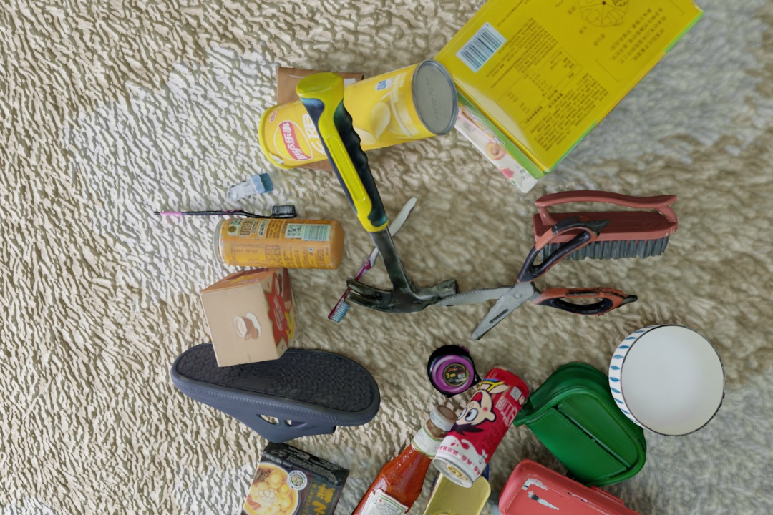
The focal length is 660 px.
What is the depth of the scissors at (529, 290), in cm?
71.1
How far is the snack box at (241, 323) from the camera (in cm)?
78.4
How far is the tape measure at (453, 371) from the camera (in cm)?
78.0
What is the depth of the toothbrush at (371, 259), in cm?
78.1
